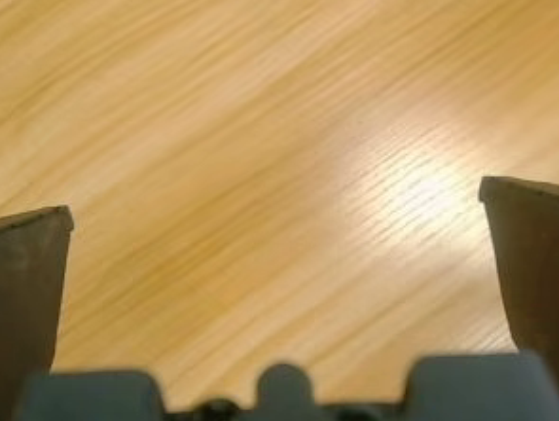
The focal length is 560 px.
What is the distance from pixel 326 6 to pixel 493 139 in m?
0.100

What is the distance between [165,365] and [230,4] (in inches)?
6.42

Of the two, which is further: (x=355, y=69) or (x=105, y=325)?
(x=355, y=69)

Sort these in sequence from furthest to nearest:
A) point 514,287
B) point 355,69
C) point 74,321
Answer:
point 355,69, point 74,321, point 514,287

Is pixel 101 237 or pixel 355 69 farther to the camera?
pixel 355 69

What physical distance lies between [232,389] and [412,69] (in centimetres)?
16.9

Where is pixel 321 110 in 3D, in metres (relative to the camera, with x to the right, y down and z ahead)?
(0.019, -0.045, 0.261)

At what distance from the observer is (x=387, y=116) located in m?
0.266

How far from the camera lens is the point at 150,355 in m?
0.241

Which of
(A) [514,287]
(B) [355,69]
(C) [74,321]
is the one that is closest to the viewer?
(A) [514,287]

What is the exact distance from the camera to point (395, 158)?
26.5 centimetres

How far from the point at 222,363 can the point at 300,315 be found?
0.041 m

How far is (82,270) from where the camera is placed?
0.240 meters

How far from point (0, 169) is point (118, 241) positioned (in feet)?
0.189

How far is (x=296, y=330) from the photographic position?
25.1 cm

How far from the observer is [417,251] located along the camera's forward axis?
26.2cm

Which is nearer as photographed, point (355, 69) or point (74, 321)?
point (74, 321)

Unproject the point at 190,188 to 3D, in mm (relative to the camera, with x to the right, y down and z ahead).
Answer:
(-40, -10, 250)

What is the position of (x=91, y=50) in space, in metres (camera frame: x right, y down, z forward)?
(-0.082, -0.069, 0.248)

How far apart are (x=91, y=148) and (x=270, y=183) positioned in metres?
0.079

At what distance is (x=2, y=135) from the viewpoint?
0.240 metres

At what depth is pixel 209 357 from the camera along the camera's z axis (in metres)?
0.244

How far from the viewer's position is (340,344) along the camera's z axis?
254 mm
